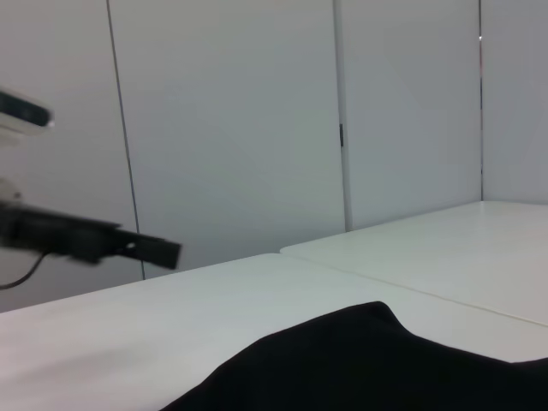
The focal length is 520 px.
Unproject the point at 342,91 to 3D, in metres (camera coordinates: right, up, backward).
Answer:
(0.124, 0.225, -1.011)

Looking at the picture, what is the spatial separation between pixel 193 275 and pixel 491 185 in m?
0.771

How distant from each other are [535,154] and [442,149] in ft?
0.625

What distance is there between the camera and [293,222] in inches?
39.55

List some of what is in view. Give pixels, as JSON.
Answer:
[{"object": "shirt", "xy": [369, 369]}]

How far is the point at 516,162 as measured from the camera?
1159mm

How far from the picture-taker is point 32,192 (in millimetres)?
831

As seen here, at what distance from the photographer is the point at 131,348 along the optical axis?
538mm

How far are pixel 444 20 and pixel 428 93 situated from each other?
6.10 inches

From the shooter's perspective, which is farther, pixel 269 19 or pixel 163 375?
pixel 269 19

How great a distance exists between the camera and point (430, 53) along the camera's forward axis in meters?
1.101

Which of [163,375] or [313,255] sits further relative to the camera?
[313,255]

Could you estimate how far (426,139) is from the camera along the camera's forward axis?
3.707ft

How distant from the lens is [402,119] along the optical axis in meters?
1.089

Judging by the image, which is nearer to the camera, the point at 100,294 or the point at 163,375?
the point at 163,375

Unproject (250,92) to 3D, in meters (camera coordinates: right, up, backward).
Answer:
(-0.052, 0.205, -0.934)

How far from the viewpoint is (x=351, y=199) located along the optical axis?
105.5 centimetres

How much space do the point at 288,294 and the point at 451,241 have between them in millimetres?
364
